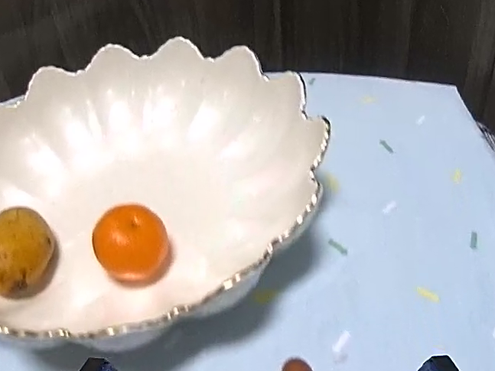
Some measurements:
width of the small brownish-orange round fruit at pixel <130, 238>? Report lengths in inches. Leave out the unit. -> 1.8
Which would the camera see as farther away: the scalloped white bowl or the small brownish-orange round fruit at pixel <130, 238>? -> scalloped white bowl
Based on this photo, what's the distance between the small brownish-orange round fruit at pixel <130, 238> and the scalloped white bowl at pixel <211, 141>? Report lengths in inches. Leave out the unit. -> 5.3
